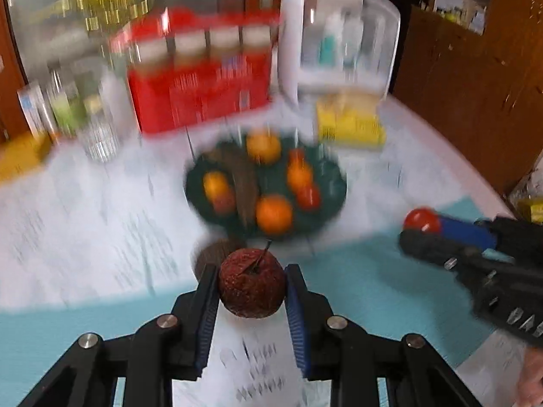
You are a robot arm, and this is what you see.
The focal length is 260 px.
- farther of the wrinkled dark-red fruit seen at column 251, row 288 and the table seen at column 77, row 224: the table
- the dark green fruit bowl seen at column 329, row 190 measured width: 23.9 centimetres
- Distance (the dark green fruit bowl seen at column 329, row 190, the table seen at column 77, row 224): 39.4 centimetres
